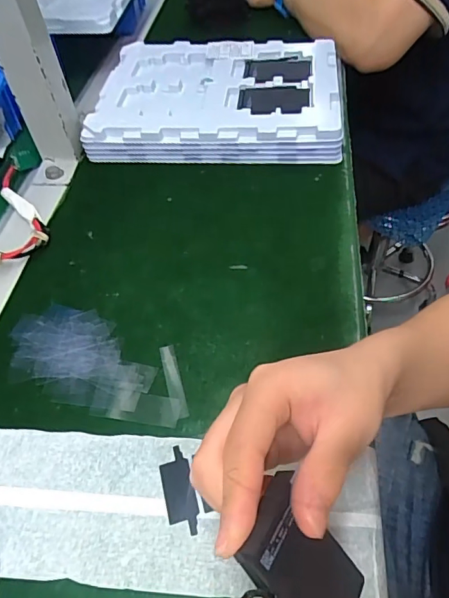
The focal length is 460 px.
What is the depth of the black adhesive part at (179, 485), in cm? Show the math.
Endpoints: (176, 445), (192, 535)
Actual span ≈ 5.8 cm
Span in pixels = sqrt((192 - 176)^2 + (535 - 445)^2) = 91 px
Distance from the camera = focal length * actual span / span in pixels = 460 * 5.8 / 91 = 29.3 cm
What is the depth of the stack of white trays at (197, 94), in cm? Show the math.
Endpoints: (85, 116), (344, 116)
Actual span ≈ 30.6 cm
Span in pixels = 344 - 85 = 259 px
Distance from the camera = focal length * actual span / span in pixels = 460 * 30.6 / 259 = 54.3 cm
